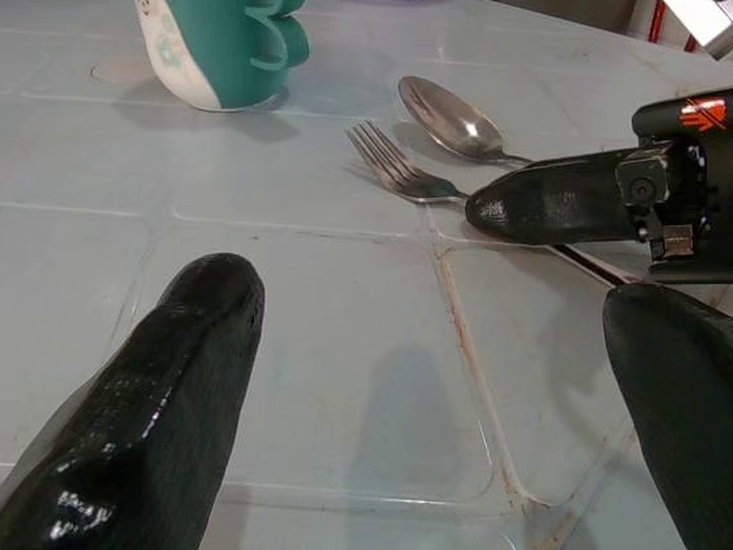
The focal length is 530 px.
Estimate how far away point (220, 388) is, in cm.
7.8
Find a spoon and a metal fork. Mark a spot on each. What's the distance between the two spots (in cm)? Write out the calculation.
Spoon: at (458, 126), depth ≈ 25.8 cm
Metal fork: at (397, 172), depth ≈ 24.1 cm
Offset across the image ≈ 3.9 cm
Depth offset = 25.8 − 24.1 = 1.7 cm
Straight-line distance = √(offset across the image² + depth offset²) = √(3.9² + 1.7²) = 4.3 cm
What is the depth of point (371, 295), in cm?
18.1
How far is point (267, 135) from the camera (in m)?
0.268
